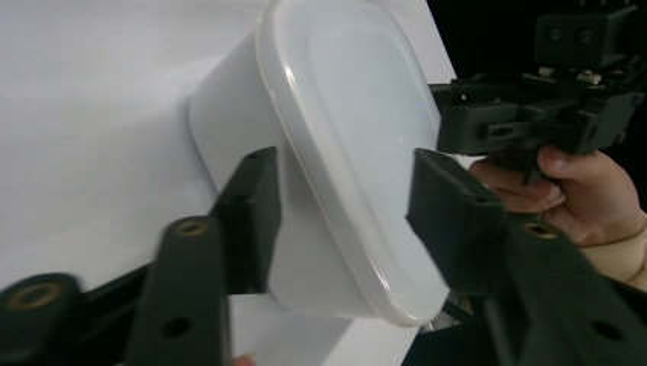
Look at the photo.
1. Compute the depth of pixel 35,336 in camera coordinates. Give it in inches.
Looks like 1.9 in.
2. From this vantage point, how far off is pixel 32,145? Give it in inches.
Looks like 3.8 in.
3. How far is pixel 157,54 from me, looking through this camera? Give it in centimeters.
About 13.7 cm.
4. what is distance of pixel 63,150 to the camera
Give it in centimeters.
It's roughly 10.3 cm from the lens.
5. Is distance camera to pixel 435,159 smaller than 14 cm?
Yes.
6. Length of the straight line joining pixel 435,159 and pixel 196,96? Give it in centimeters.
Best guess: 9.4 cm.
